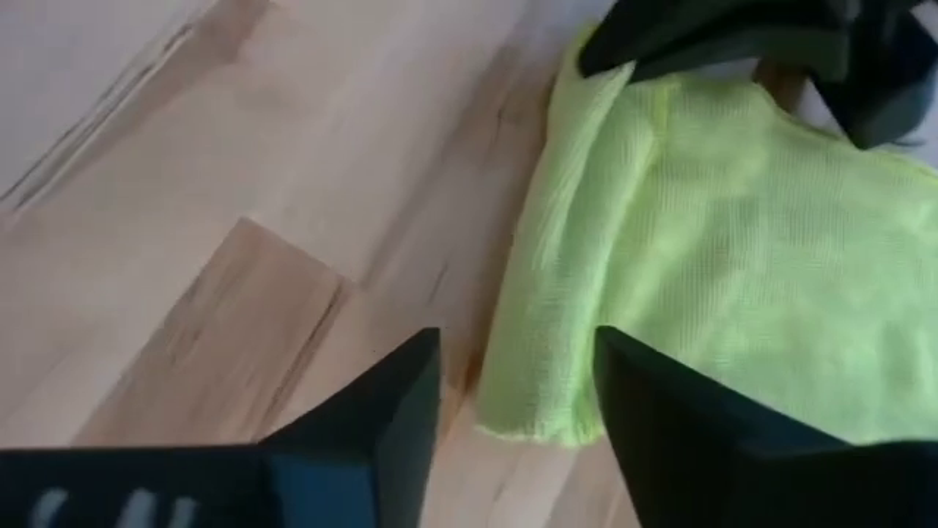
Gripper needs to go left or right to reach the towel at (689, 251)? right
